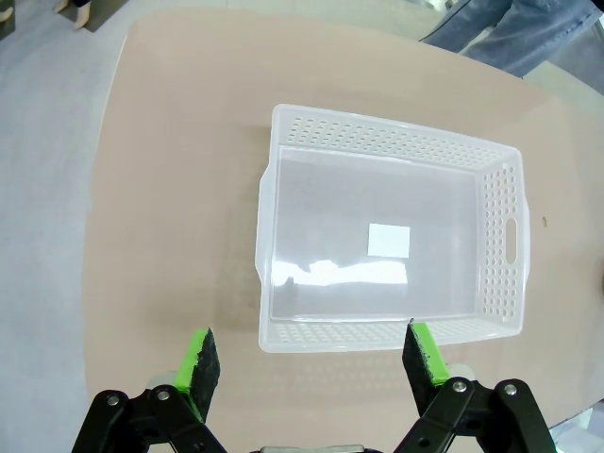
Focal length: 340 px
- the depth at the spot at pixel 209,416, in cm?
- 33 cm.
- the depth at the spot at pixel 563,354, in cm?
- 42 cm.
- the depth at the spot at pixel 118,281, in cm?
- 32 cm.
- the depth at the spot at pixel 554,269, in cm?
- 42 cm.
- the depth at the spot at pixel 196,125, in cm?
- 35 cm.
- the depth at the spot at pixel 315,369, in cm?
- 35 cm.
